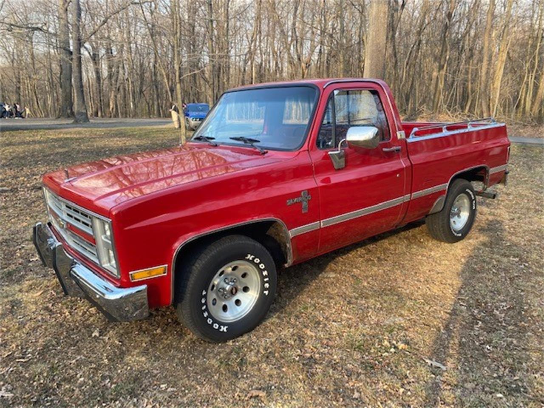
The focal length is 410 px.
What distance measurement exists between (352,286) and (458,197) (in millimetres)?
2135

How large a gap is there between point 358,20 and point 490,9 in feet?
31.8

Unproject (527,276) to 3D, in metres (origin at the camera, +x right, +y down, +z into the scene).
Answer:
(2.73, 0.78, 4.36)

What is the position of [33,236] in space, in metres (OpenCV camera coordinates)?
(-2.20, 0.30, 3.78)

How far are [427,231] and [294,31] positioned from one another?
24677 millimetres

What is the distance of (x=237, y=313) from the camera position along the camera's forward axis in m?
3.29

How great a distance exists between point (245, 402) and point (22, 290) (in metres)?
2.73

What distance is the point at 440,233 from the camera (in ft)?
16.8

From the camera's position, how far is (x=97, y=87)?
43031 mm

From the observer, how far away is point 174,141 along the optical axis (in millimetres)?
15953

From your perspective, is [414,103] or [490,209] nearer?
[490,209]

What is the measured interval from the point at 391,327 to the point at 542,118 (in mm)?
21549

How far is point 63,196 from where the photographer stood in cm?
313

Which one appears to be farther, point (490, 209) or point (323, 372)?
point (490, 209)

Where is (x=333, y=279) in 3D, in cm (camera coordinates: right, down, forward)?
(65, 79, 426)

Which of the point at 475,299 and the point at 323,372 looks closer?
the point at 323,372

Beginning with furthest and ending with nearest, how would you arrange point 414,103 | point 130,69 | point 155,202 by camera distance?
point 130,69 > point 414,103 > point 155,202

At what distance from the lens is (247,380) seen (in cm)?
281

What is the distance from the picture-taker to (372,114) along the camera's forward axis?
13.8 feet

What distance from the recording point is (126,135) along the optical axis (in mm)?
18297

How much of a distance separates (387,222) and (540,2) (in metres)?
26.0

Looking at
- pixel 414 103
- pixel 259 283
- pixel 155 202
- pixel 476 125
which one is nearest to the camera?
pixel 155 202

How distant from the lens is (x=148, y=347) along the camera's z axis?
10.4ft
